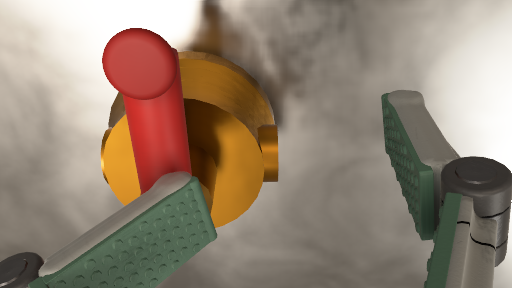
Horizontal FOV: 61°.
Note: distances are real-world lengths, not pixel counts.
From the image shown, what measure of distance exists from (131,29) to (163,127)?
0.030 metres

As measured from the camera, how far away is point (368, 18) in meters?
0.191

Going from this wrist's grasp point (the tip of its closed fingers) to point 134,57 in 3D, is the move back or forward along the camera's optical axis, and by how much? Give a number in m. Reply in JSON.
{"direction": "back", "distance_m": 0.043}

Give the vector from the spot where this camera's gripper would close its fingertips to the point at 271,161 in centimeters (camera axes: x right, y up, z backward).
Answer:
(0.3, -0.3, -2.6)

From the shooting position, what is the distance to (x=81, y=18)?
0.627 feet

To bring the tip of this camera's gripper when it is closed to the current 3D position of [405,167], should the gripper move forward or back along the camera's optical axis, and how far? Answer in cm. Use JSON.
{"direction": "back", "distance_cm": 2.7}

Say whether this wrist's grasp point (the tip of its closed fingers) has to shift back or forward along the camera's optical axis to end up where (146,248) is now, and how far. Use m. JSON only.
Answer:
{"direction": "back", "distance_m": 0.033}

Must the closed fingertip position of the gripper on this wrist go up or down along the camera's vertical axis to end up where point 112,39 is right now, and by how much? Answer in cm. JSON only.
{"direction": "up", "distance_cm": 3.2}

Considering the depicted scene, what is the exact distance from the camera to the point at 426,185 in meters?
0.114

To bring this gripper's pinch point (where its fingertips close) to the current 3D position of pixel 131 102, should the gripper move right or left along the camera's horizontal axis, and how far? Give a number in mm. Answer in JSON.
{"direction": "left", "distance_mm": 39}

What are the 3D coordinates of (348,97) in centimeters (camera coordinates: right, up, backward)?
(4.5, 2.2, -21.0)

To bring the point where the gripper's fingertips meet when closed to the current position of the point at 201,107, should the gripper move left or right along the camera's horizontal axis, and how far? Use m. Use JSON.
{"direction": "left", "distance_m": 0.025}

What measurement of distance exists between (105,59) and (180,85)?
24mm

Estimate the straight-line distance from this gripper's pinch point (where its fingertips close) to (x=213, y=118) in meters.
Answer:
0.029

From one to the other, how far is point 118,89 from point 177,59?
0.75 inches

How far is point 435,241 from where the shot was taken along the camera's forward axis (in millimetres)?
92

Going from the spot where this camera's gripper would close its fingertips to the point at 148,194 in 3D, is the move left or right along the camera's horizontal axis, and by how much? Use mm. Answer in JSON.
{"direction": "left", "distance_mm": 35}

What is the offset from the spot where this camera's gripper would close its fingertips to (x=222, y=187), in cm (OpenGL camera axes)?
(-1.8, -1.4, -3.2)

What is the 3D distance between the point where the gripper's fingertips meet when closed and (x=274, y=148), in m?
0.026

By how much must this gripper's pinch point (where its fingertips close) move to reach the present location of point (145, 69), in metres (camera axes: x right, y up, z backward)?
(-0.033, 0.024, 0.042)
